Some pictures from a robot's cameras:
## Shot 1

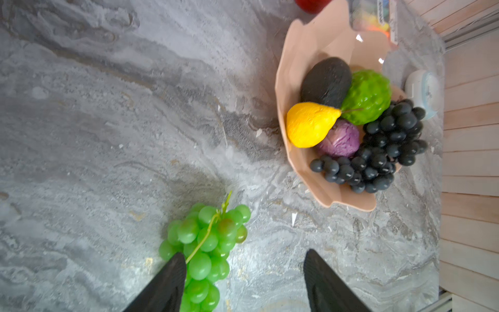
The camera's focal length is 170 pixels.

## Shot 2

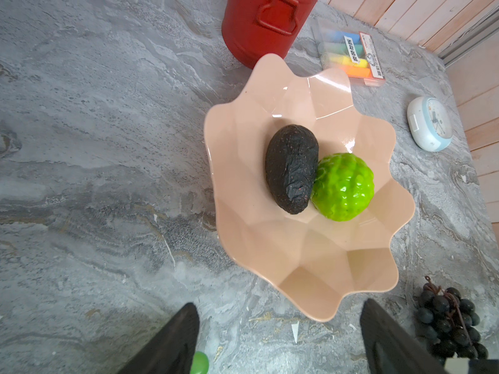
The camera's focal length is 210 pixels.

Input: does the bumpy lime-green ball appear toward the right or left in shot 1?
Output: Right
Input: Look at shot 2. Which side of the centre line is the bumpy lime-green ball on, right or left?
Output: Right
